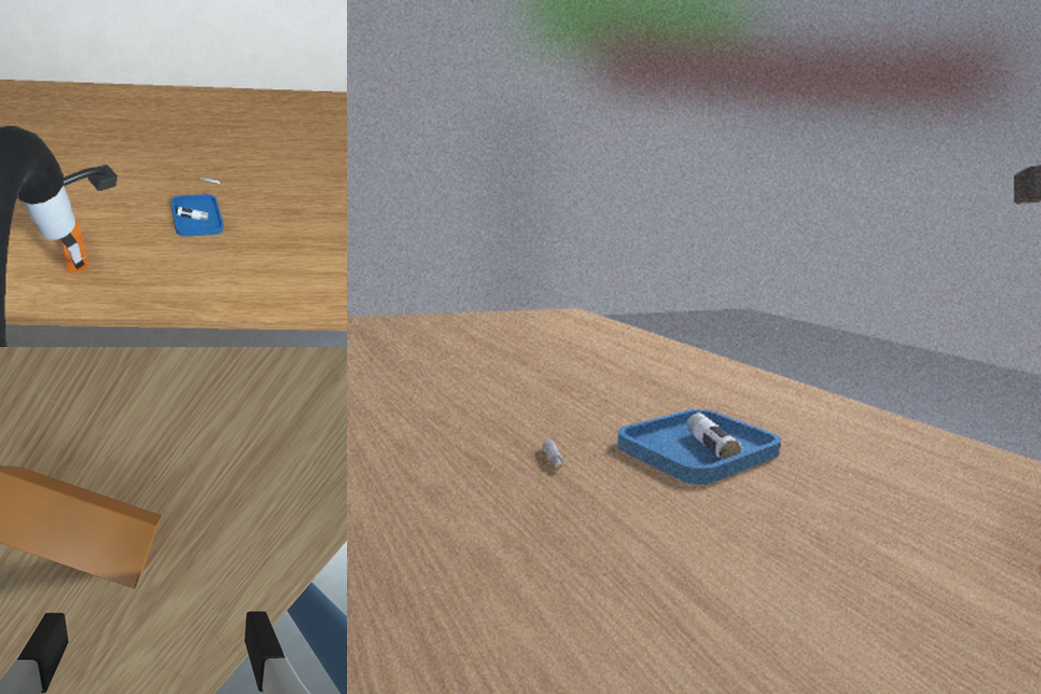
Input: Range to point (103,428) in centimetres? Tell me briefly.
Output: Maybe 22.8 centimetres.
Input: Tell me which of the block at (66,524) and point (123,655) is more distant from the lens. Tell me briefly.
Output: Point (123,655), by depth.
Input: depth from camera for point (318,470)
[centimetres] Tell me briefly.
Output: That's 22.6 centimetres.
